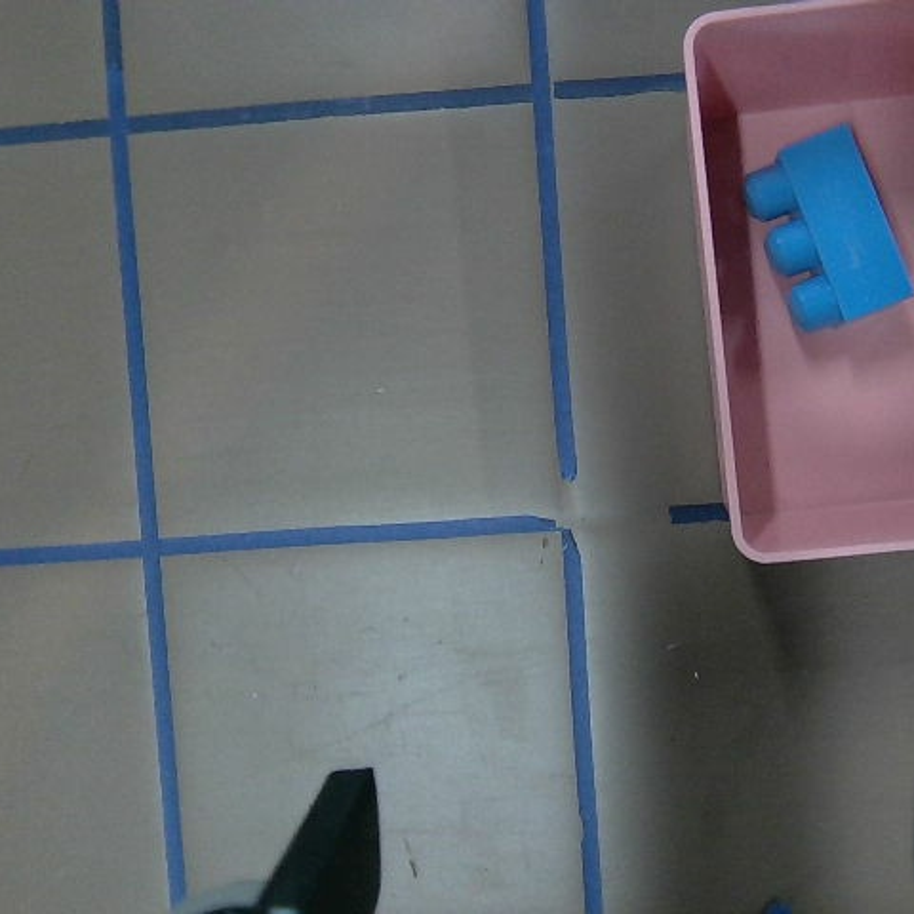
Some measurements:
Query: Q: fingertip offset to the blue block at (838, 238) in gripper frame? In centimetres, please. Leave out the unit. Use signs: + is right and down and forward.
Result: [+11.5, -13.7, +30.7]
